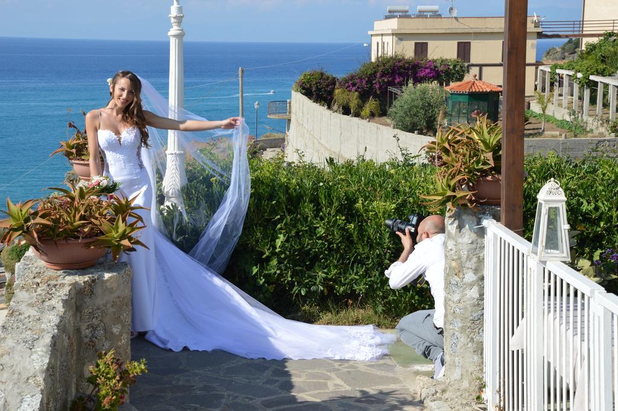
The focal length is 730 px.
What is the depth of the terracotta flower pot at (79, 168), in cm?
642.2
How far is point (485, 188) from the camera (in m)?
4.492
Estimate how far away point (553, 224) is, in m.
3.410
